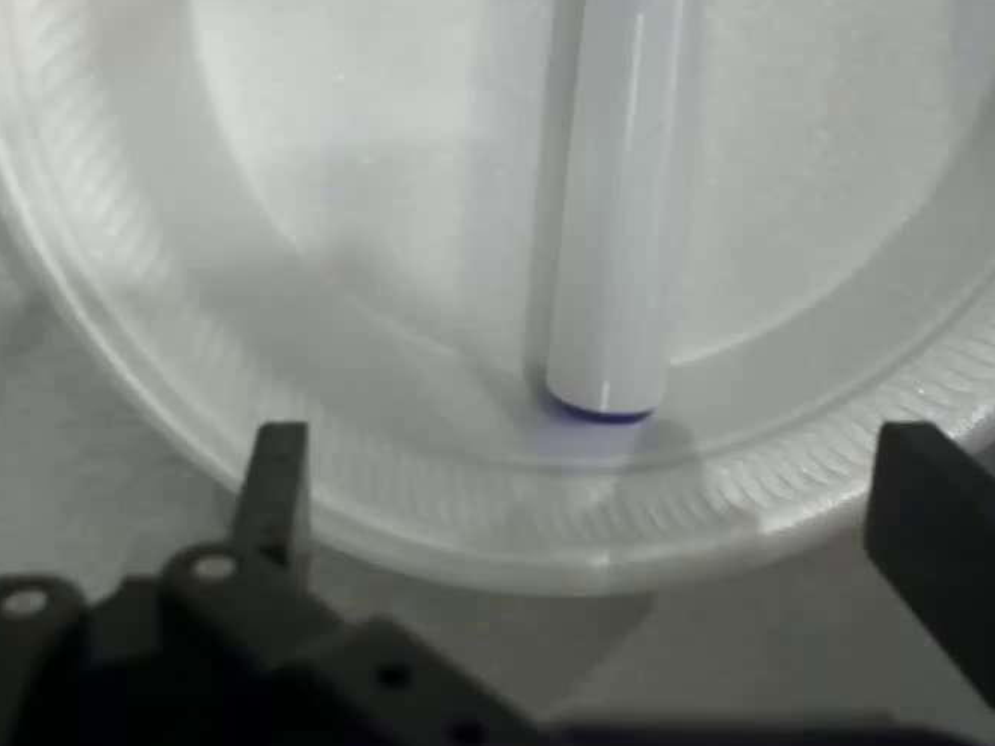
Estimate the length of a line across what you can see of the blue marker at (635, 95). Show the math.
Actual size ≈ 1.9 cm
Opposite edges: (574, 90), (679, 100)
Size in pixels = sqrt((679 - 574)^2 + (100 - 90)^2) = 105 px
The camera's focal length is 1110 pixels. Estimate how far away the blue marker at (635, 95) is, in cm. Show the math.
Depth = focal length * actual size / size in pixels = 1110 * 1.9 / 105 = 20.1 cm
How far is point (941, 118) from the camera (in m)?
0.22
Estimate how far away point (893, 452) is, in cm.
15.5
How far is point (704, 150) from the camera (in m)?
0.21
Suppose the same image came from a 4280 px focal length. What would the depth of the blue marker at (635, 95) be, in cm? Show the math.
Depth = focal length * actual size / size in pixels = 4280 * 1.9 / 105 = 77.4 cm
